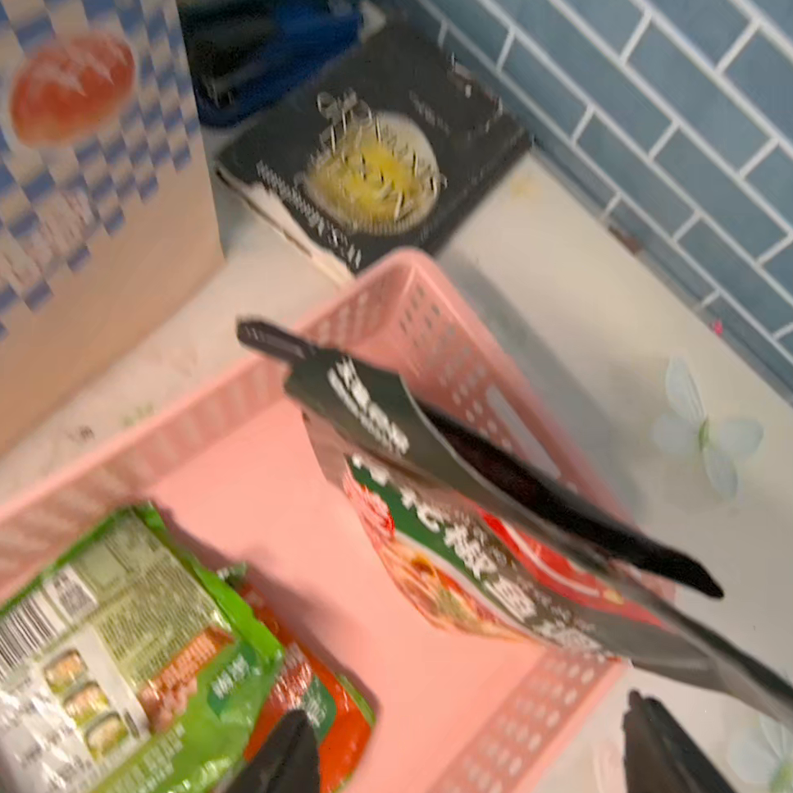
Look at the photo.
(1) With the black book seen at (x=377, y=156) as the goal, is the required motion of the green soup packet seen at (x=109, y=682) to the left or to the right in the image?
Solution: right
(2) quick depth q: does the black book need to go farther from the cam or closer to the cam to get to the green soup packet?
Solution: closer
(3) With respect to the picture, does the green soup packet head down or up to reach the black book?
Solution: up
